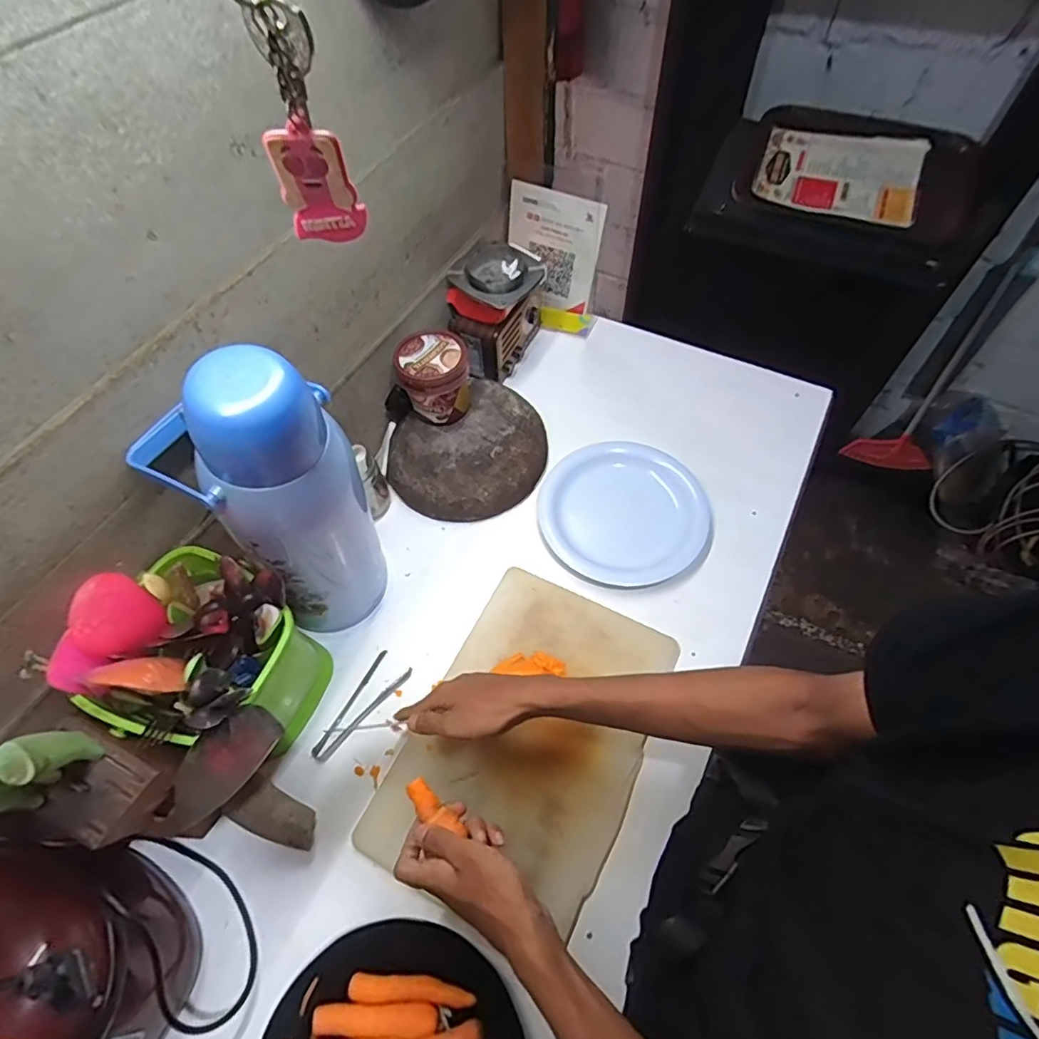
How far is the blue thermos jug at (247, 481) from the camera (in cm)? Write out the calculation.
Endpoints: (183, 385), (386, 576)
Real span ≈ 27.4 cm
Span in the image = √((386 − 183)² + (576 − 385)²) = 279 px
Focal length ≈ 560 px
Distance = focal length × real span ÷ span in the image = 560 × 27.4 ÷ 279 = 55.0 cm
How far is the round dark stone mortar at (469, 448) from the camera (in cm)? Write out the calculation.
Endpoints: (387, 452), (548, 452)
Real span ≈ 22.6 cm
Span in the image = 548 − 387 = 161 px
Distance = focal length × real span ÷ span in the image = 560 × 22.6 ÷ 161 = 78.6 cm
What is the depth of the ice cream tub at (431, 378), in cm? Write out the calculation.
Endpoints: (432, 331), (432, 424)
Real span ≈ 12.3 cm
Span in the image = 424 − 331 = 93 px
Distance = focal length × real span ÷ span in the image = 560 × 12.3 ÷ 93 = 74.1 cm
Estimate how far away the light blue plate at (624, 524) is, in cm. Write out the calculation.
Endpoints: (536, 515), (712, 515)
Real span ≈ 23.7 cm
Span in the image = 712 − 536 = 176 px
Distance = focal length × real span ÷ span in the image = 560 × 23.7 ÷ 176 = 75.4 cm
